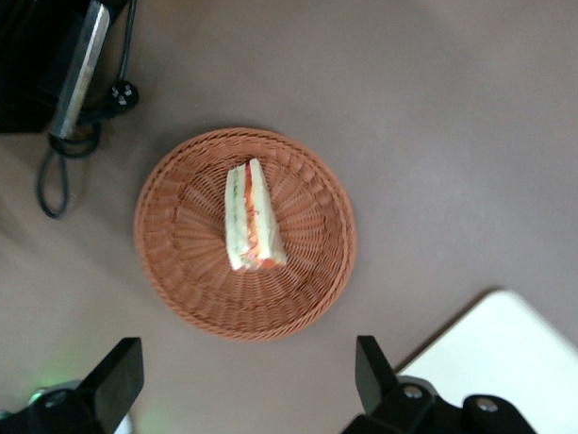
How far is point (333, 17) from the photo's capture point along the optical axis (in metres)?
0.468

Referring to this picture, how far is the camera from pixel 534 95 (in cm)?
47.7

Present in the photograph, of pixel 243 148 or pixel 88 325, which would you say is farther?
pixel 88 325

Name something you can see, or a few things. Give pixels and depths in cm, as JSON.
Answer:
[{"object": "basket", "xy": [180, 273], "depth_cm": 53.5}, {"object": "sandwich", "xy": [251, 216], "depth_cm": 43.6}]

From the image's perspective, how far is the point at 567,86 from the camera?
47.3 cm

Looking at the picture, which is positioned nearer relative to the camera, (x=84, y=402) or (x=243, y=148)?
(x=84, y=402)

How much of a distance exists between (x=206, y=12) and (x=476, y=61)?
1.168 feet

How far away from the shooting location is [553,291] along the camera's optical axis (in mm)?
535

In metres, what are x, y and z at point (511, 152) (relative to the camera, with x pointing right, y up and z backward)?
(0.306, 0.089, -0.494)

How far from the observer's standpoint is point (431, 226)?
0.523 metres

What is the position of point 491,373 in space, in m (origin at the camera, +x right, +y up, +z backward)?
(0.322, -0.248, -0.568)

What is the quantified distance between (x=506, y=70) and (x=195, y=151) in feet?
1.369

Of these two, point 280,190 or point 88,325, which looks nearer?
point 280,190

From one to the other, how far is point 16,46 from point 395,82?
42.7cm

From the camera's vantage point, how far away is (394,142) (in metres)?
0.499

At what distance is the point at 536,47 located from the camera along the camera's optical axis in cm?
46.5

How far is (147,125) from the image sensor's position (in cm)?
50.8

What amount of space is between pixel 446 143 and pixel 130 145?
43.7 cm
